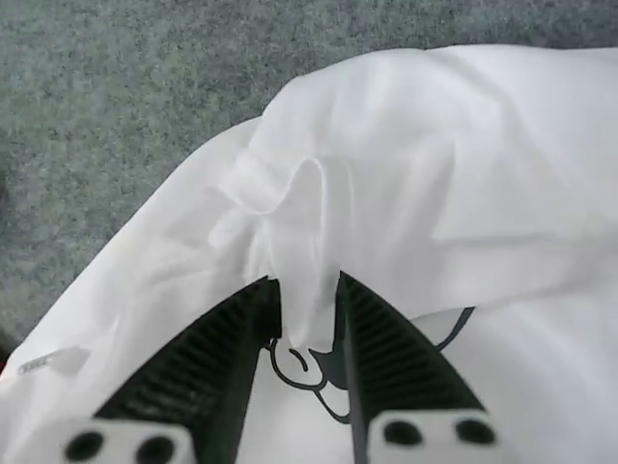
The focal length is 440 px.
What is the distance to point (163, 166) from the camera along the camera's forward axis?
21.8 cm

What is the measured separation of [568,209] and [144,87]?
0.630 feet

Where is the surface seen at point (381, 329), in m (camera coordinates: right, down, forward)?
(0.019, 0.025, 0.109)

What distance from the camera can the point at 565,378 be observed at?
0.500 ft

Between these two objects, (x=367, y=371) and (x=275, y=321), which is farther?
(x=275, y=321)

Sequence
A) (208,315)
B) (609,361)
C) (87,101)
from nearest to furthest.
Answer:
(208,315), (609,361), (87,101)

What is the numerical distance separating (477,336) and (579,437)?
0.05 meters

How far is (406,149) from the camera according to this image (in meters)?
0.15

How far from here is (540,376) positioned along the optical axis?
0.15 m

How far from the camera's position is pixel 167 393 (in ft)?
0.28

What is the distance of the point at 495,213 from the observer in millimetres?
148

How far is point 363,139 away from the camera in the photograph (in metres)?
0.15

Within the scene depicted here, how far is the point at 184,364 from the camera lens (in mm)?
95

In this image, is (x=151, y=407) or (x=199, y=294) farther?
(x=199, y=294)

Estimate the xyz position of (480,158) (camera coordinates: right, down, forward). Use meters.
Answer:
(0.059, -0.023, 0.146)

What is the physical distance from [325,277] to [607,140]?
9.9 cm

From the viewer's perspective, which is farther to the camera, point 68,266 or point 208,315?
point 68,266

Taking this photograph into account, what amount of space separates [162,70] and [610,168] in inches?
7.50

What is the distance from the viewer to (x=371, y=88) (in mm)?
153

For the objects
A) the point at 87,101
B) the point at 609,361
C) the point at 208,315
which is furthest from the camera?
the point at 87,101

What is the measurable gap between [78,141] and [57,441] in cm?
19.7

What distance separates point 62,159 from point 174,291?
134mm

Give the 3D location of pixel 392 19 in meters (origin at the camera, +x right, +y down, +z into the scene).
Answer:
(0.036, -0.083, 0.177)
